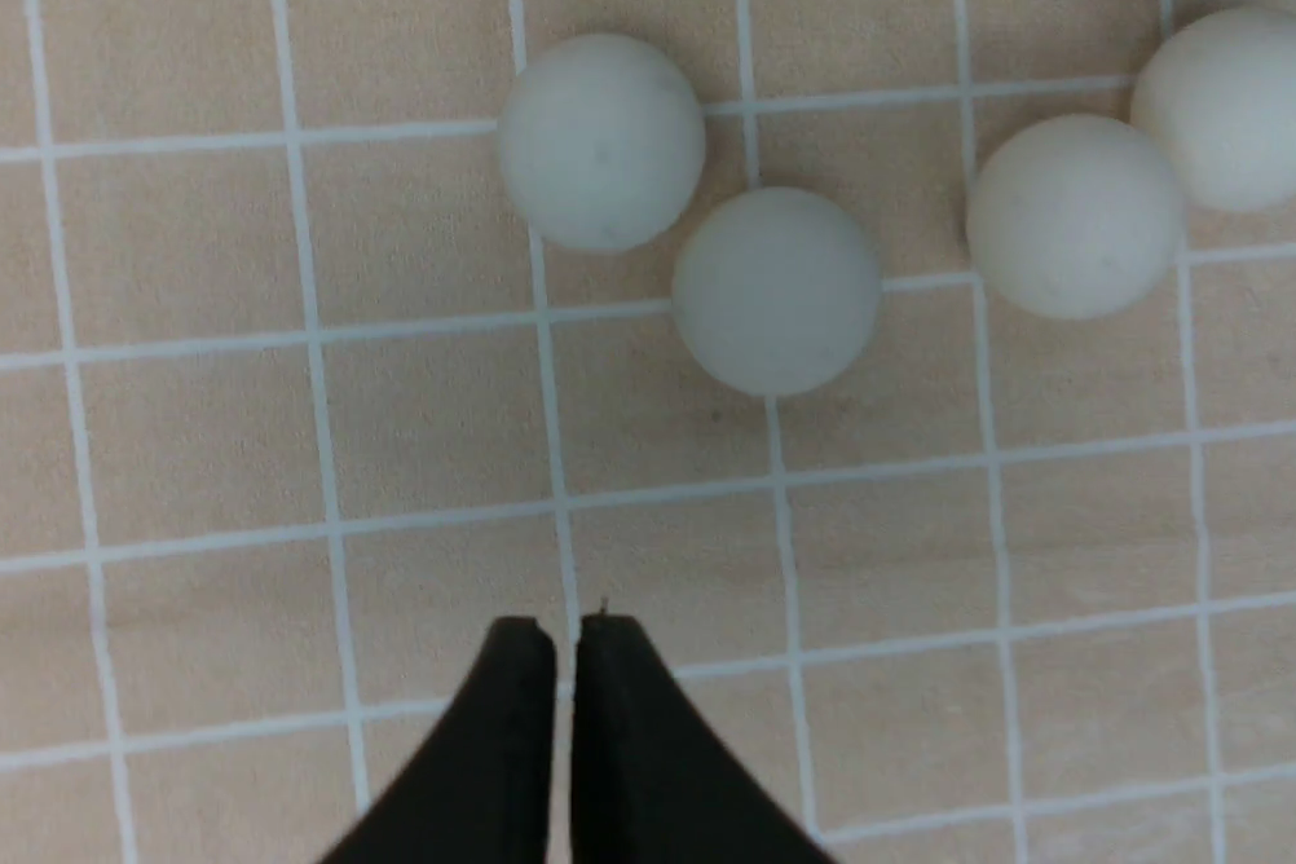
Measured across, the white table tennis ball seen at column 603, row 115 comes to 38 mm.
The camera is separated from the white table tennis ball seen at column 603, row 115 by 206 mm.
